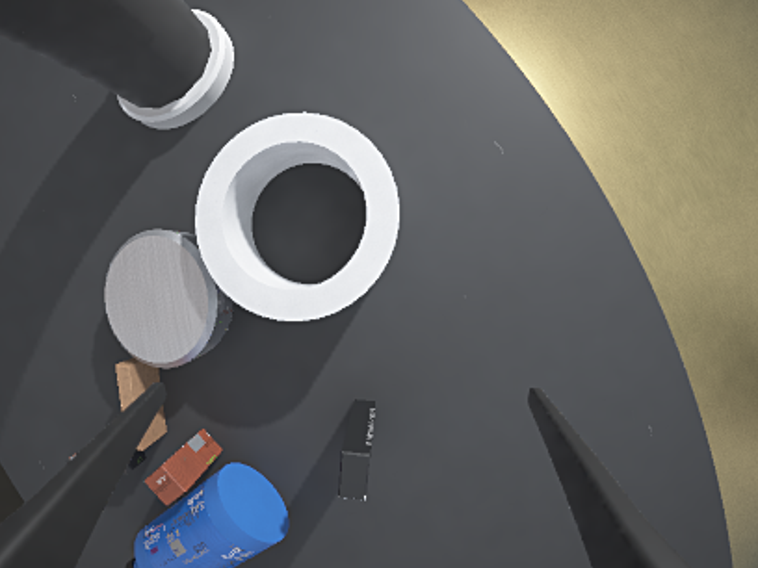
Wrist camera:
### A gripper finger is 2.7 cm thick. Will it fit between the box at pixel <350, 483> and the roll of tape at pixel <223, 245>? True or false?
true

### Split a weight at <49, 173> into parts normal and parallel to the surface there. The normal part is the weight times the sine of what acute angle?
about 90 degrees

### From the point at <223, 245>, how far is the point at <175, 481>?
about 13.9 cm

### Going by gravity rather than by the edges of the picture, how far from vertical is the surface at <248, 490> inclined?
about 0 degrees

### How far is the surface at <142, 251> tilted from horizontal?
about 1 degree

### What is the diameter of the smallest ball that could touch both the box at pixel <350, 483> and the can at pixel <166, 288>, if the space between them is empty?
about 9.3 cm

